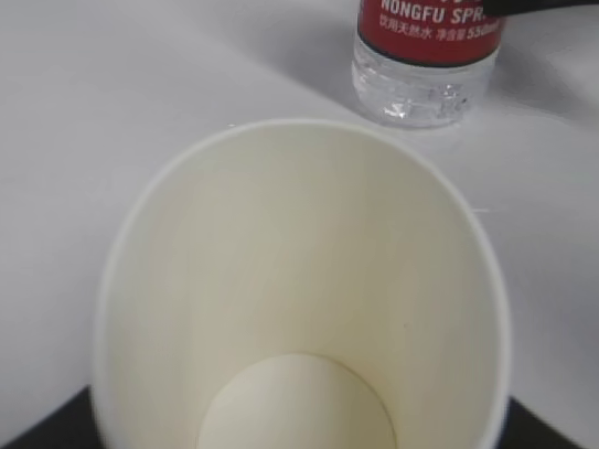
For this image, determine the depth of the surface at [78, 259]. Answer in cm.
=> 19.6 cm
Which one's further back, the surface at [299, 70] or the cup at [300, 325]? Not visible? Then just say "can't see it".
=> the surface at [299, 70]
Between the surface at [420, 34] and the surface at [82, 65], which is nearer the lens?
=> the surface at [420, 34]
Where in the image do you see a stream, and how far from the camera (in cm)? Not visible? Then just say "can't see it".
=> can't see it
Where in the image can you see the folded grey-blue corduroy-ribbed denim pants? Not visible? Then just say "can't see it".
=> can't see it
